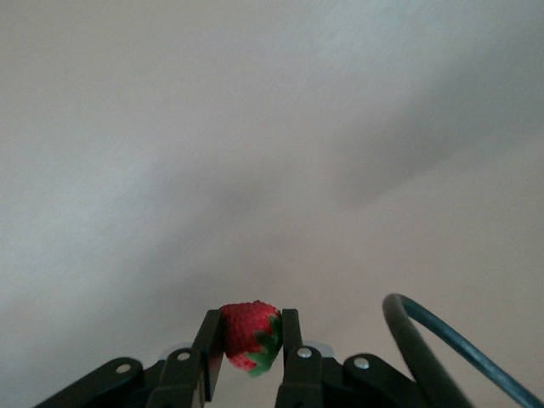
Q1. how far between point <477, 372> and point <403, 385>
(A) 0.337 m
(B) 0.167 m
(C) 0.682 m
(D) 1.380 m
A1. (A)

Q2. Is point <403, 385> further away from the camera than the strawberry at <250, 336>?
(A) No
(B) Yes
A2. (A)

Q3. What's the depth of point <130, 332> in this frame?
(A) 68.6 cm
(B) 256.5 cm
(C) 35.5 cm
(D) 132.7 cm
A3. (C)

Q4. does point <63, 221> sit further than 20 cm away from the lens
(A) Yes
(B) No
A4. (A)

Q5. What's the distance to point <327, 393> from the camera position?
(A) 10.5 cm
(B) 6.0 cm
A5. (A)

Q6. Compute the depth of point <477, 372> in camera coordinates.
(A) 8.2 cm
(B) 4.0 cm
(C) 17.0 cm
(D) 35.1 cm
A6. (D)

